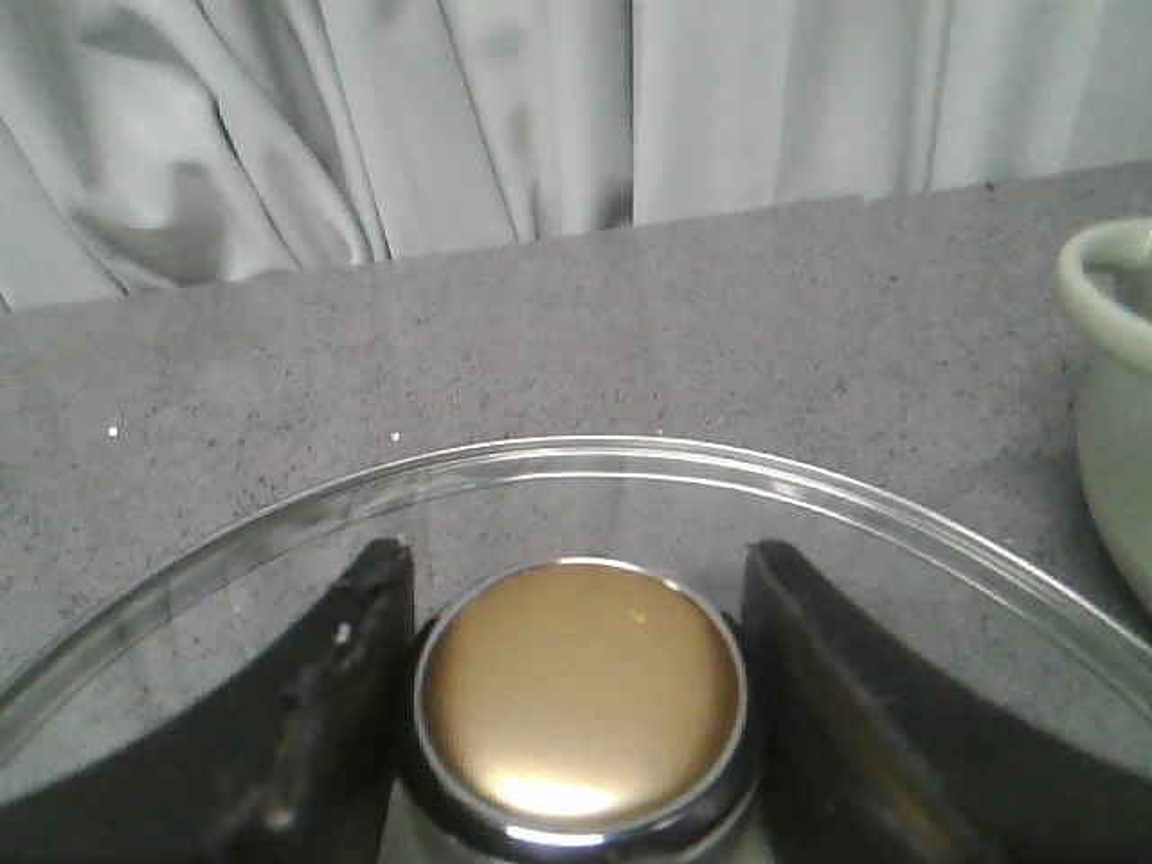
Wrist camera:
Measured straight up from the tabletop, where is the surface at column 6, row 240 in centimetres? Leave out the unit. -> 4.6
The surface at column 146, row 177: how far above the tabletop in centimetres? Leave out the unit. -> 7.3
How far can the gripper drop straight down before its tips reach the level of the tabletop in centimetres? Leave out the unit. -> 14.4
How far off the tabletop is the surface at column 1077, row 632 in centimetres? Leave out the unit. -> 8.5
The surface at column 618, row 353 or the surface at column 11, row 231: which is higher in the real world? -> surface at column 11, row 231
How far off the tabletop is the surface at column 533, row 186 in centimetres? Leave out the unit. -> 2.9
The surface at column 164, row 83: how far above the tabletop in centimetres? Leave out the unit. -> 11.4
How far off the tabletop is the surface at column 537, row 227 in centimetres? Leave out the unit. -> 0.0
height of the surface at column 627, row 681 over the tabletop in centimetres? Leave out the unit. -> 15.6
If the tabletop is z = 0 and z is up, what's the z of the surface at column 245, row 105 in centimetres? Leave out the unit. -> 10.0
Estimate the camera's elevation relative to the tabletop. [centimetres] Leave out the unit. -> 23.8
